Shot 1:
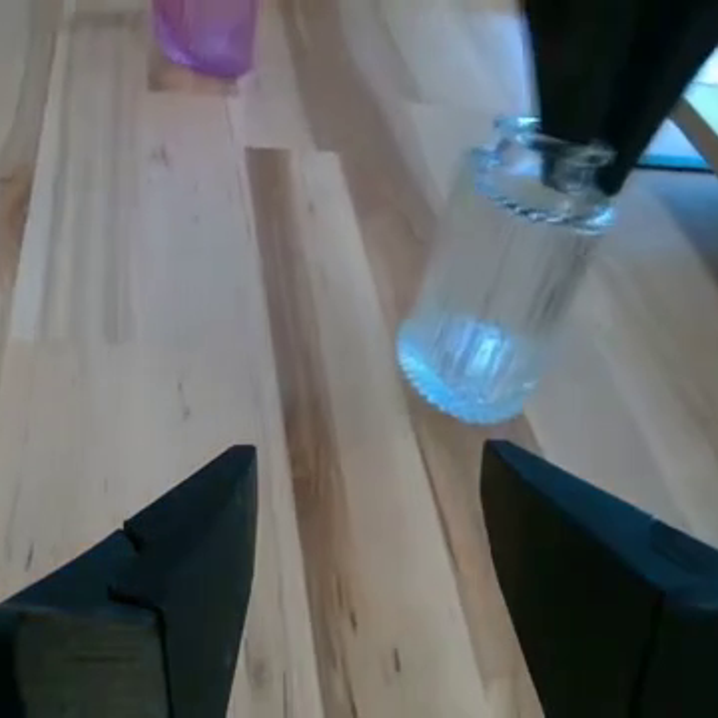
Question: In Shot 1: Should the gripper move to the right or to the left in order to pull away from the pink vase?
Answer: Right

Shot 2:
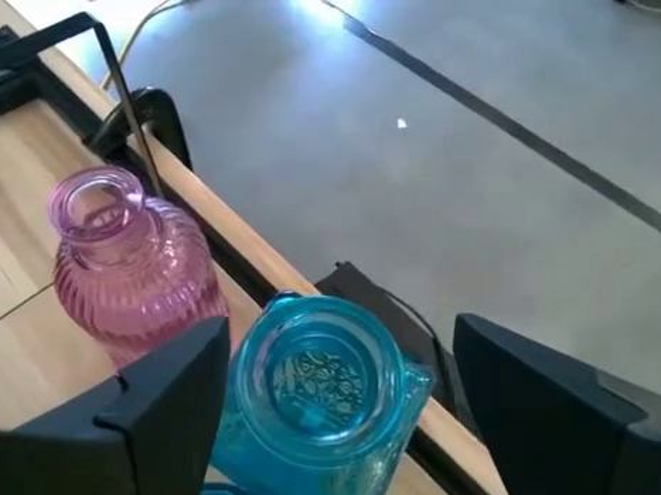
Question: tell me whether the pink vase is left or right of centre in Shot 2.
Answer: Left

